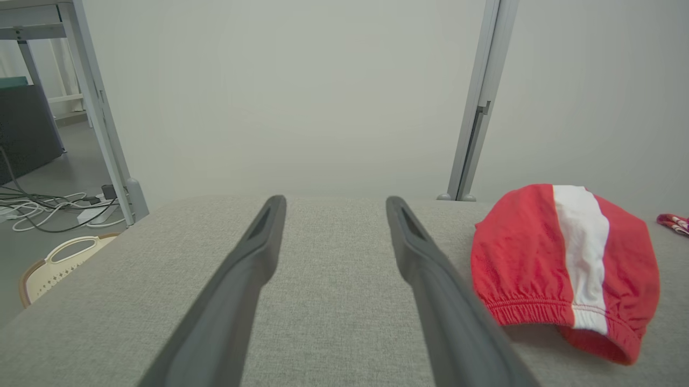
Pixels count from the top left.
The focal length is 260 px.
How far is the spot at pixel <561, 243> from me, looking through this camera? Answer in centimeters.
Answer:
22.2 cm
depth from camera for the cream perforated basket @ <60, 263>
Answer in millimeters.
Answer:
676 mm
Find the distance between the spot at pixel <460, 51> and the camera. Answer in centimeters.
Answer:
62.6 cm
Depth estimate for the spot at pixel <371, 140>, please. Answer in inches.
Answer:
29.0 in
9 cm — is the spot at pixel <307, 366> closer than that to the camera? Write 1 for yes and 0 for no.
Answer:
0
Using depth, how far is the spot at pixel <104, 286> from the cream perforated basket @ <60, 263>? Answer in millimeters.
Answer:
653 mm
